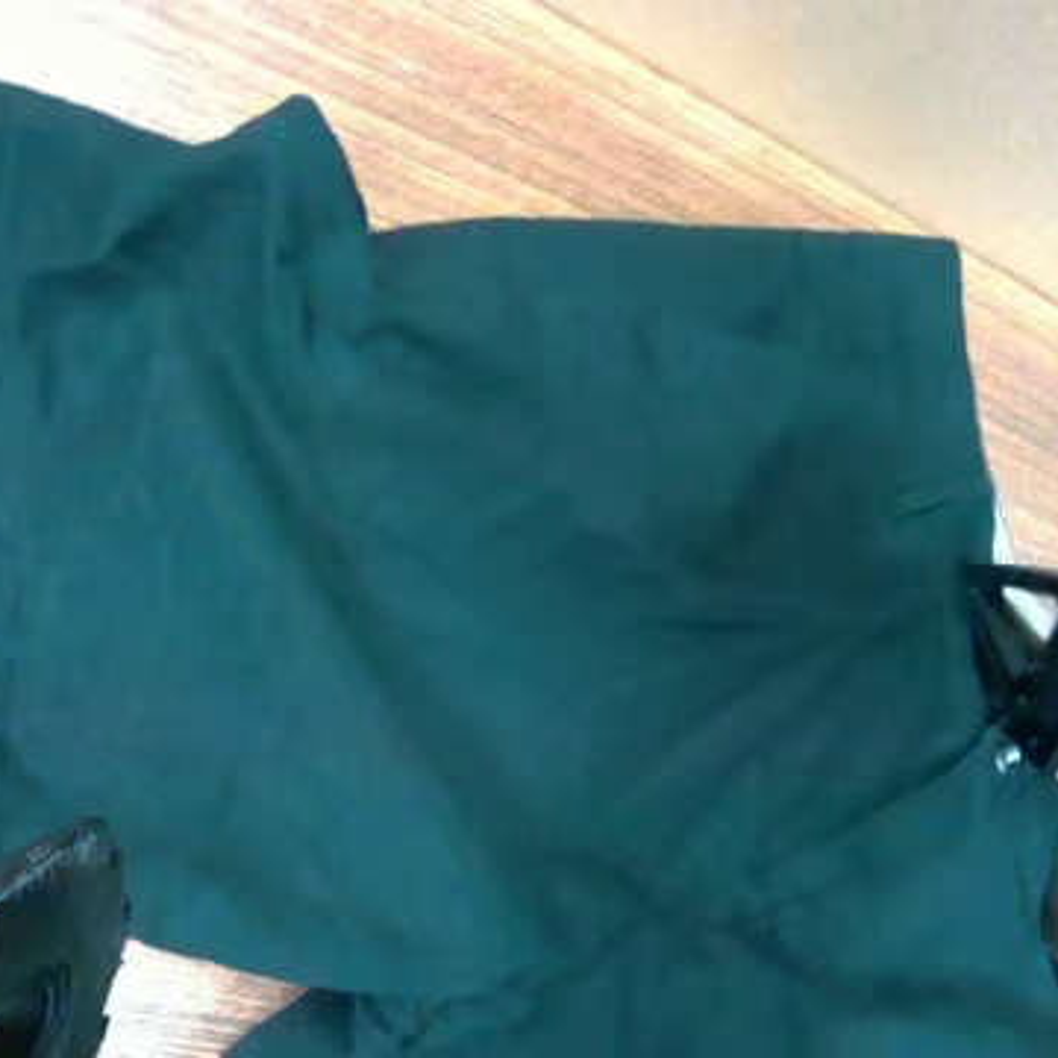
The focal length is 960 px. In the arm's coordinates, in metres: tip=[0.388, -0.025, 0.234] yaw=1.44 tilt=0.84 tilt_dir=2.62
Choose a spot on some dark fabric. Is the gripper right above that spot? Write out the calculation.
Dark fabric: at (386, 559)
Where the gripper would land: (293, 841)
Error right in the image ≈ 0.023 m
Error up in the image ≈ 0.099 m
Image right, in the arm's axes = (cos(yaw), sin(yaw)) = (cos(1.44), sin(1.44)) = (0.130, 0.991)
Image up, in the arm's axes = (-sin(yaw), cos(yaw)) = (-0.991, 0.130)
Move = error right * image right + error up * image up = 0.023 * (0.130, 0.991) + 0.099 * (-0.991, 0.130) = (-0.095, 0.036) m
New position = tip + move = (0.388, -0.025) + (-0.095, 0.036) = (0.293, 0.011) m
Distance to move = sqrt((-0.095)^2 + 0.036^2) = 0.102 m
Lined up (within 0.02 m)? 0.102 >= 0.02, so no
